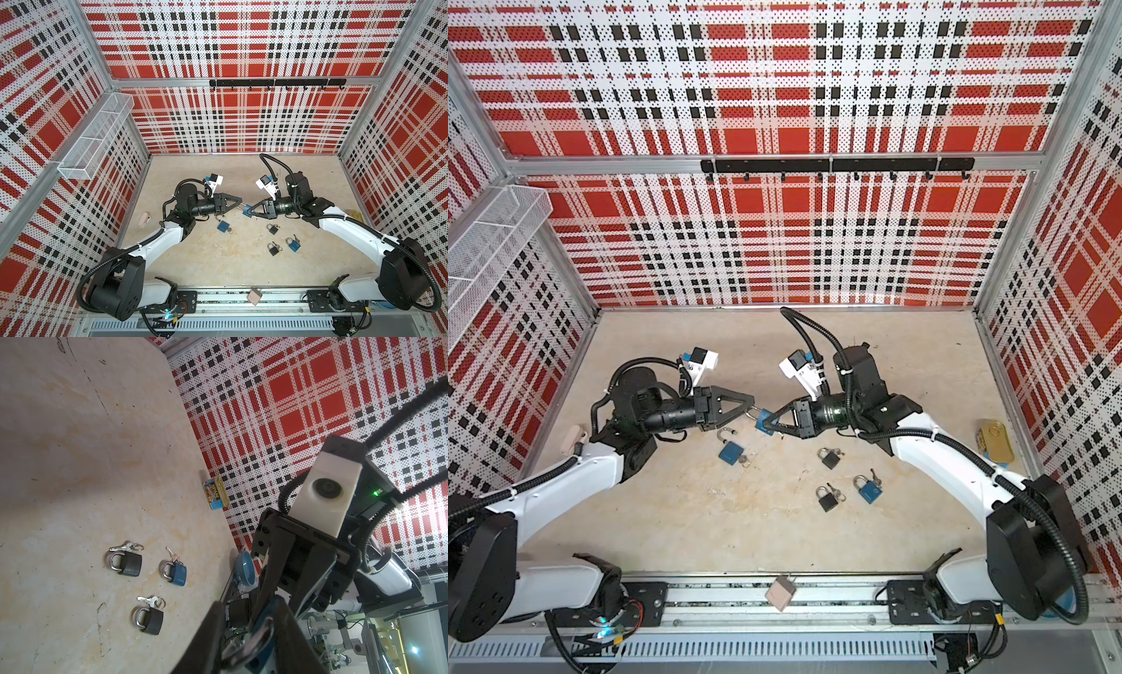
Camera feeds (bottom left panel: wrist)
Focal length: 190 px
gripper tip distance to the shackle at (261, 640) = 20 mm.
